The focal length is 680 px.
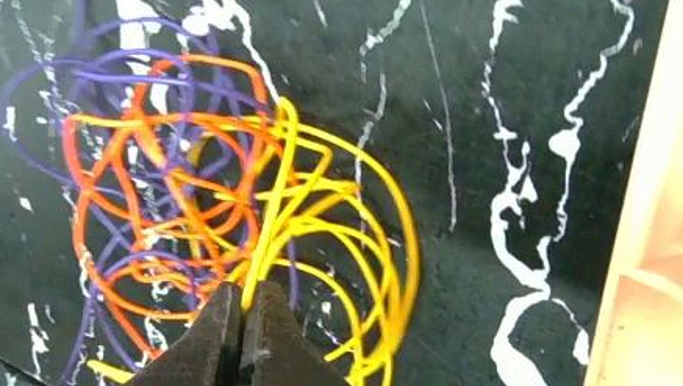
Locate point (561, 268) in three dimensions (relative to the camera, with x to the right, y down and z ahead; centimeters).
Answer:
(5.8, 2.0, 18.6)

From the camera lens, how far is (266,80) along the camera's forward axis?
0.21m

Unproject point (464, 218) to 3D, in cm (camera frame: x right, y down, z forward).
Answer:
(3.4, 0.7, 19.4)

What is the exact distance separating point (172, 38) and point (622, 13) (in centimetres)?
13.3

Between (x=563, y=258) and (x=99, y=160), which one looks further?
(x=99, y=160)

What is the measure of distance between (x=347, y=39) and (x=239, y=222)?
2.85 inches

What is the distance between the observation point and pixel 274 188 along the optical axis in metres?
0.21

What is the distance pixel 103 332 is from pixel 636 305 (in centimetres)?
21.0

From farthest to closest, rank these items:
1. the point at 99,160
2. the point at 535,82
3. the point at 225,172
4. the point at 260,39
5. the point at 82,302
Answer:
the point at 82,302, the point at 99,160, the point at 225,172, the point at 260,39, the point at 535,82

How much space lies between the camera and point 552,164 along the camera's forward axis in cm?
17.9

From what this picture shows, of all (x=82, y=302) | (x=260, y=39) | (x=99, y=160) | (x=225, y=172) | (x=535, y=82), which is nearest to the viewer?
(x=535, y=82)

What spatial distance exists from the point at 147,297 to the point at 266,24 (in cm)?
12.4

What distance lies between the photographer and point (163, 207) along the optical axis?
0.24 m

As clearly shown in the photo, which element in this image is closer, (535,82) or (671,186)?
(671,186)

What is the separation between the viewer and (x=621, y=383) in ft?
0.61

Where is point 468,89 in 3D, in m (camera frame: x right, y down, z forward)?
(0.033, -0.027, 0.183)

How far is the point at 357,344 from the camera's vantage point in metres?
0.22

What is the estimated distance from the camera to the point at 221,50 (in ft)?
0.70

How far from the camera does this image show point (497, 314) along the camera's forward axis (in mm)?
199

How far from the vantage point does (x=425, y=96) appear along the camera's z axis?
0.618 ft

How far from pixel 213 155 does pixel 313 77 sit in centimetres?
4.7

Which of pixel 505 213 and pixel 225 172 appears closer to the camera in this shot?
pixel 505 213

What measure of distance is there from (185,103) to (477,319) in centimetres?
11.7
